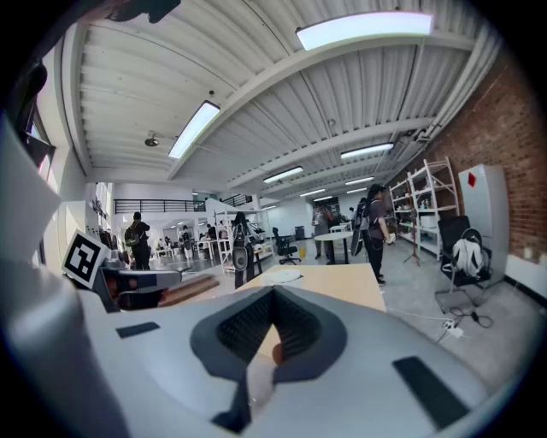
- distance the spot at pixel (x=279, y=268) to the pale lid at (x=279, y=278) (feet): 3.0
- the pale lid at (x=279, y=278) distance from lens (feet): 1.6
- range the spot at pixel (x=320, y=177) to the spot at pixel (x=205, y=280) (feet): 15.6
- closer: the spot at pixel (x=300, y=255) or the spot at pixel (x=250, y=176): spot at pixel (x=250, y=176)
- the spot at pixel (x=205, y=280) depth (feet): 9.0
